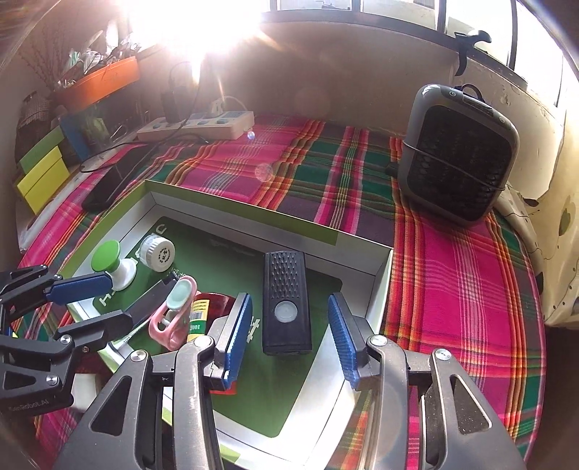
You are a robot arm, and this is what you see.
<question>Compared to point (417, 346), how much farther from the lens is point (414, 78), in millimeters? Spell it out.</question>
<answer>one hundred twelve millimetres</answer>
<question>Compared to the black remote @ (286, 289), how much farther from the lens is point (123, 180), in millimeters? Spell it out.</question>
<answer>one hundred twenty-two millimetres</answer>
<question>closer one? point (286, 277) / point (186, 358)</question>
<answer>point (186, 358)</answer>
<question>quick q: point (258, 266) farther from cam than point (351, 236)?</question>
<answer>yes</answer>
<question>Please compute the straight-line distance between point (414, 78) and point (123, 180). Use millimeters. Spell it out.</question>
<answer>four hundred seventy millimetres</answer>
